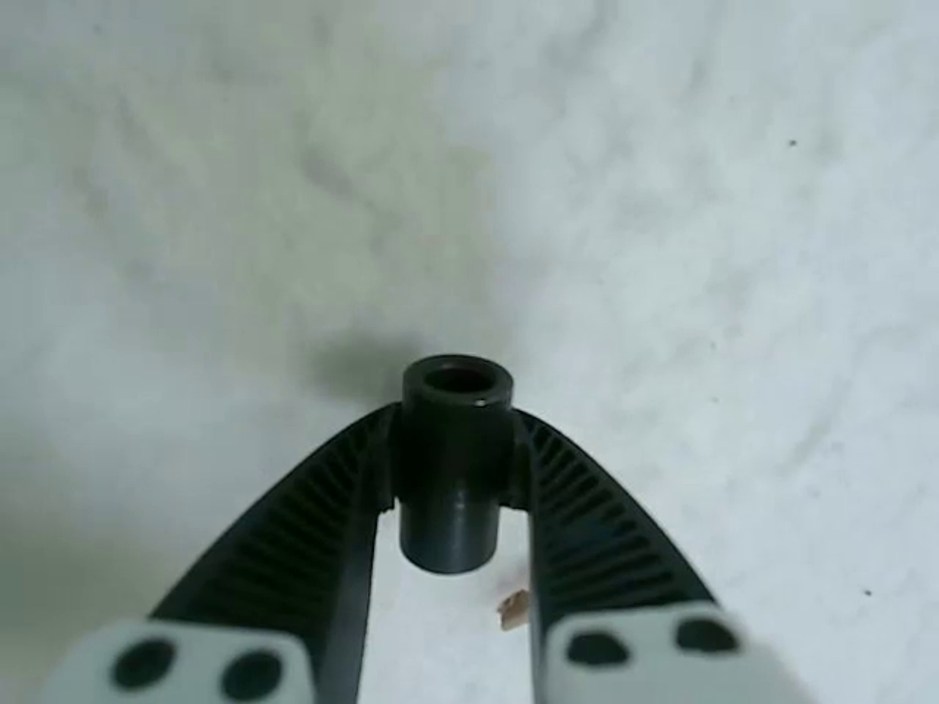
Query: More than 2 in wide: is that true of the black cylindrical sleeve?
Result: no
